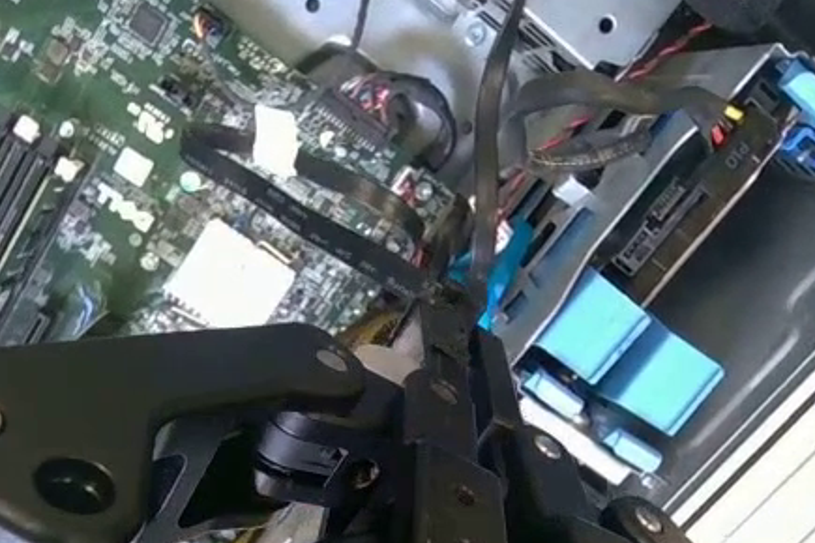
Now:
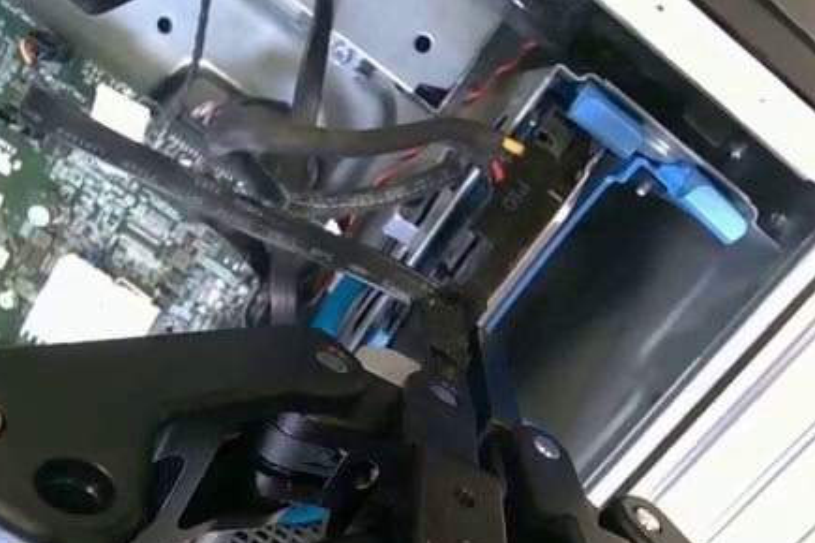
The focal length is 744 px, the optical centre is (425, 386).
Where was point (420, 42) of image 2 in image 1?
[604, 23]
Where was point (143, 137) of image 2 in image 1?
[290, 109]
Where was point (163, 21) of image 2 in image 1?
[312, 1]
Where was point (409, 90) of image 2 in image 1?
[589, 67]
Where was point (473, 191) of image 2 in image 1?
[681, 153]
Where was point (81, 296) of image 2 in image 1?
[223, 258]
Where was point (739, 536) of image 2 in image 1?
[802, 489]
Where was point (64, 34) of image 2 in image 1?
[222, 11]
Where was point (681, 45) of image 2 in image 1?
out of view
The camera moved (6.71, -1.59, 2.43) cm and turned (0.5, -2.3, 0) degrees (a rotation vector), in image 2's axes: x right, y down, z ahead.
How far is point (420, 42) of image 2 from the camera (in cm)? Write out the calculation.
Match in image 1: (604, 23)
Lens distortion: small
Without the rotation = (604, 23) rotated by (-0.5, 2.3, 0) degrees = (635, 27)
Shift in x = 635 - 420 = 215 px
Pixels from centre = 635 - 425 = 210 px
Depth = (focal length × move right - pixels from centre × move ahead) / shift = (744 × 6.71 - 210 × 2.43) / 215 = (4992.24 - 510.3) / 215 = 4481.94 / 215 = 20.8 cm
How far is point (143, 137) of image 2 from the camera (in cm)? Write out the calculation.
Match in image 1: (290, 109)
Lens distortion: small
Without the rotation = (290, 109) rotated by (-0.5, 2.3, 0) degrees = (321, 118)
Shift in x = 321 - 143 = 178 px
Pixels from centre = 321 - 425 = -104 px
Depth = (focal length × move right - pixels from centre × move ahead) / shift = (744 × 6.71 - (-104) × 2.43) / 178 = (4992.24 - (-252.72)) / 178 = 5244.96 / 178 = 29.5 cm
